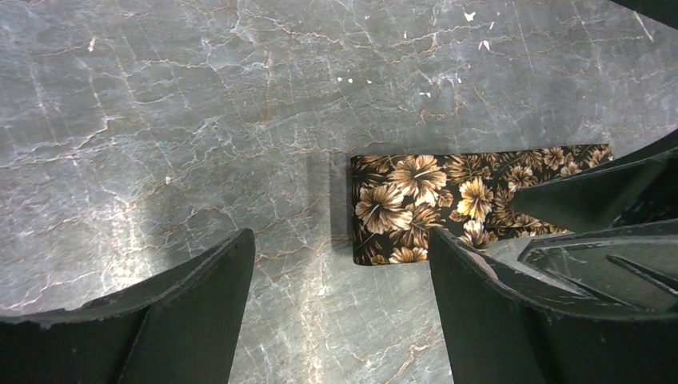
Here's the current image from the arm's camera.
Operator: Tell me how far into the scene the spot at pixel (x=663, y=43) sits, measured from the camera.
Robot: Approx. 0.369m
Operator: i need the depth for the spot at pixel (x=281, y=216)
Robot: Approx. 0.200m
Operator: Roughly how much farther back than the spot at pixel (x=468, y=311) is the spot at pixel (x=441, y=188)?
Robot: Approx. 0.085m
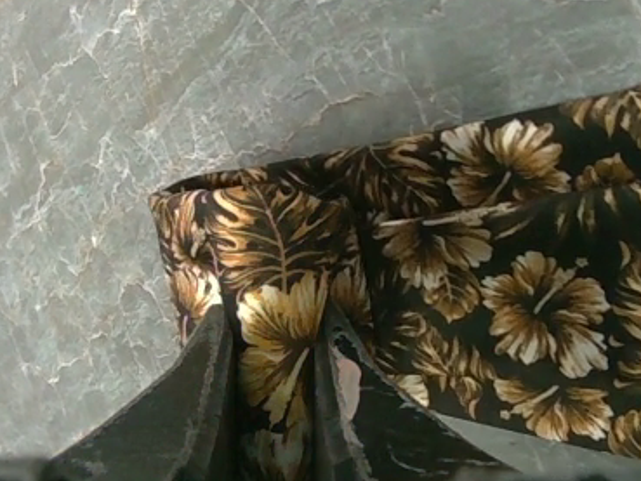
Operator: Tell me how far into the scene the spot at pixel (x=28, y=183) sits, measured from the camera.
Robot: Approx. 0.282m
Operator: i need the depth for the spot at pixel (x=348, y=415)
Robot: Approx. 0.091m
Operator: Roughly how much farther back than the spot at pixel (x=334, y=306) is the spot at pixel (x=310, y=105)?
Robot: Approx. 0.039m
